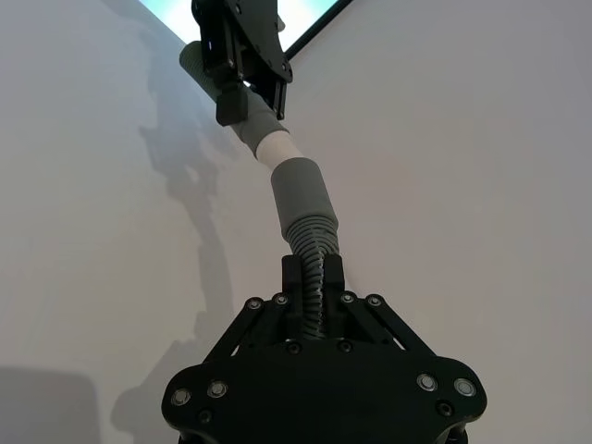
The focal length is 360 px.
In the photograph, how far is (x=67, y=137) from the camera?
27.4 cm

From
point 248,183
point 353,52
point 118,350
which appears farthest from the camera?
point 353,52

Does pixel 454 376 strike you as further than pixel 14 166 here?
No

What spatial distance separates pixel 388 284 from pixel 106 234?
0.45 meters

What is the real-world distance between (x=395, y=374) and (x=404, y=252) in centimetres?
50.7

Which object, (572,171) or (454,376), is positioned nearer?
(454,376)

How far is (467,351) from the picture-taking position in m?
0.48

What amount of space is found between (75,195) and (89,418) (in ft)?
0.48

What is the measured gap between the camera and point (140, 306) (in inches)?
8.89

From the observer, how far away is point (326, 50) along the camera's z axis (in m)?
1.04

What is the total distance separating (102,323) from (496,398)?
45.7 centimetres

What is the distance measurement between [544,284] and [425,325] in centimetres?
16.2

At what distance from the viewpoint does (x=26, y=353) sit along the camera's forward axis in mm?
163

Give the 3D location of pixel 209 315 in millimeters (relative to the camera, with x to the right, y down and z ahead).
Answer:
(-63, 67, 260)

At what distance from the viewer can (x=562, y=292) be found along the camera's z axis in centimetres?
44.3

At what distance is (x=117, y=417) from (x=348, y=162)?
0.65 metres

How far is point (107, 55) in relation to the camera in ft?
1.31

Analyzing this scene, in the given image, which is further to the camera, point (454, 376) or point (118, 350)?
point (118, 350)

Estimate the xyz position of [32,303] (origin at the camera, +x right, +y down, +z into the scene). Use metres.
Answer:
(-0.132, 0.041, 0.179)

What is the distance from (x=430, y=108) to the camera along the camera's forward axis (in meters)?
0.70

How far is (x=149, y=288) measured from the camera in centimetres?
24.0

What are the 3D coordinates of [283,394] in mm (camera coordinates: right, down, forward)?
(-4, 49, 103)

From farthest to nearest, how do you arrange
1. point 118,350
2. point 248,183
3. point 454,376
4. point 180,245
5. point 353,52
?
point 353,52
point 248,183
point 180,245
point 118,350
point 454,376
